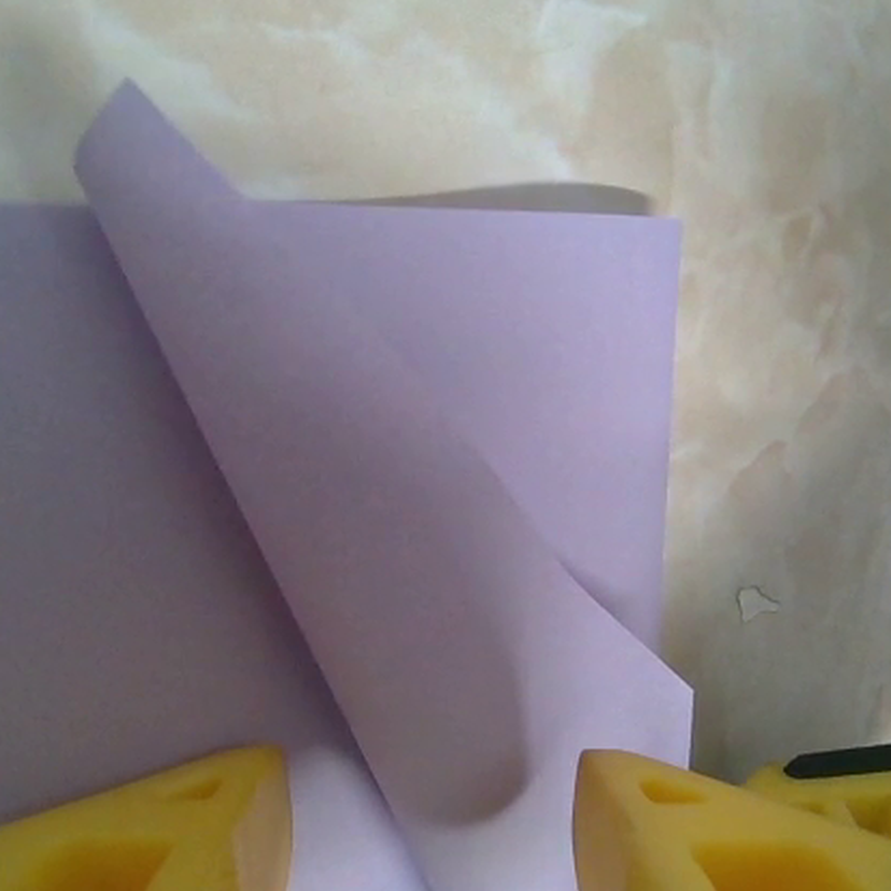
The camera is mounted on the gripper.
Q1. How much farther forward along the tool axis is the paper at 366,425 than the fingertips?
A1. 1.9 centimetres ahead.

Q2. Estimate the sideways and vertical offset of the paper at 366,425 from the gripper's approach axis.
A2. The gripper should go 0.7 centimetres left and 3.6 centimetres up.

